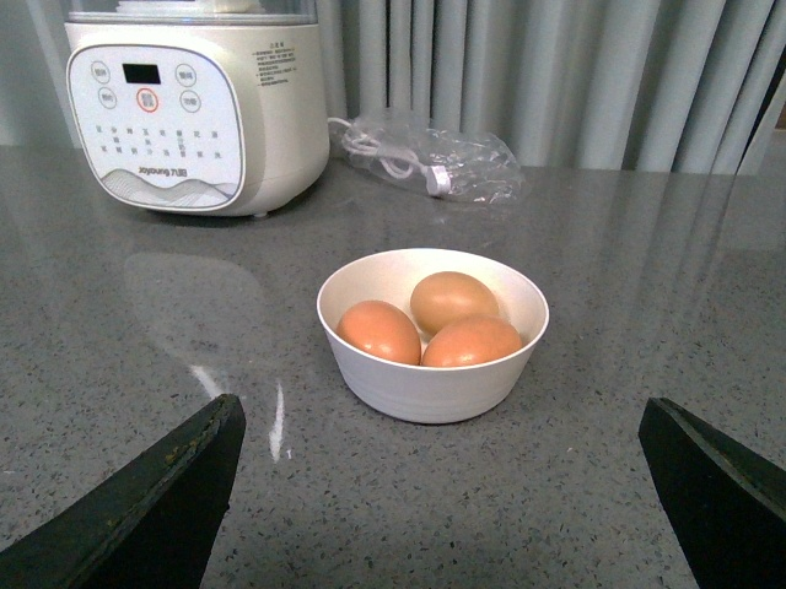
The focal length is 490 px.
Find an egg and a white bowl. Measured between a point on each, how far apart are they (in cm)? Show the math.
Egg: at (372, 325), depth: about 24.1 cm
White bowl: at (413, 393), depth: about 21.7 cm
Offset in the image plane: about 3.4 cm
Depth offset = 24.1 - 21.7 = 2.4 cm
Straight-line distance = sqrt(offset in the image plane^2 + depth offset^2) = sqrt(3.4^2 + 2.4^2) = 4.2 cm
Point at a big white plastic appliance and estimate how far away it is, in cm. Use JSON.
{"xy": [198, 95], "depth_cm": 37.2}
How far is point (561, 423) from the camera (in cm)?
23.9
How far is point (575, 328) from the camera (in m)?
0.31
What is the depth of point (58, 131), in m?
0.71
